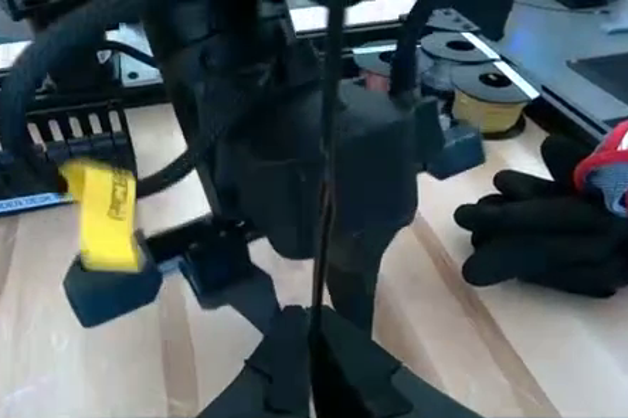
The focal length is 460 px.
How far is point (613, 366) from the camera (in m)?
0.23
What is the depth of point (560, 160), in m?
0.24
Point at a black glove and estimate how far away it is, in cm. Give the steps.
Pixel: (552, 241)
Endpoints: (467, 281), (602, 203)
Apparent span = sqrt((602 - 467)**2 + (281 - 203)**2) = 156 px
Physical span ~ 7.7 cm
Depth = focal length * physical span / apparent span = 460 * 7.7 / 156 = 22.7 cm
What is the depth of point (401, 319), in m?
0.25
